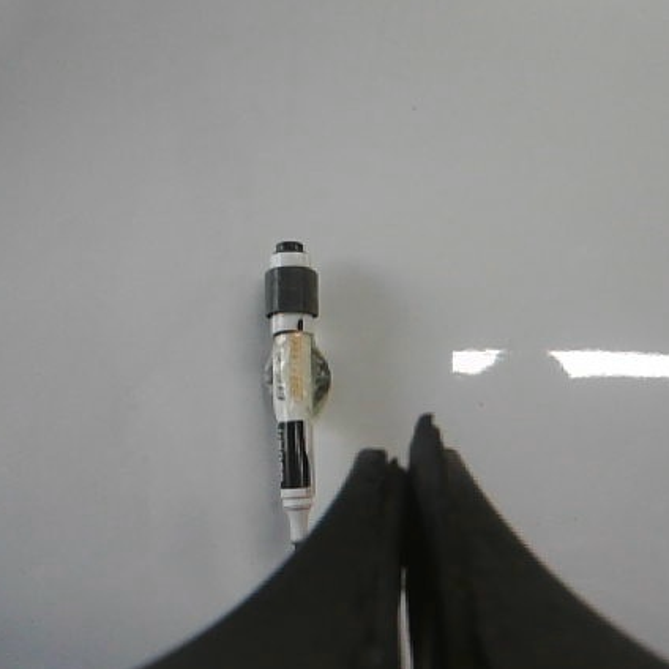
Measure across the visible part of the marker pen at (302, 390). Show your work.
Physical size ~ 2.8 cm
Endpoints: (270, 391), (329, 390)
Apparent size = sqrt((329 - 270)**2 + (391 - 390)**2) = 59 px
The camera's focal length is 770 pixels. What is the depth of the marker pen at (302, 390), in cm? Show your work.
Distance from the camera = focal length * physical size / apparent size = 770 * 2.8 / 59 = 36.5 cm
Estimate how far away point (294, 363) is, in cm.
34.8
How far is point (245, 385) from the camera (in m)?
0.368
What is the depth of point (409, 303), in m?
0.376
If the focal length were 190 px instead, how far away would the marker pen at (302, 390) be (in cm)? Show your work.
Distance from the camera = focal length * physical size / apparent size = 190 * 2.8 / 59 = 9.0 cm
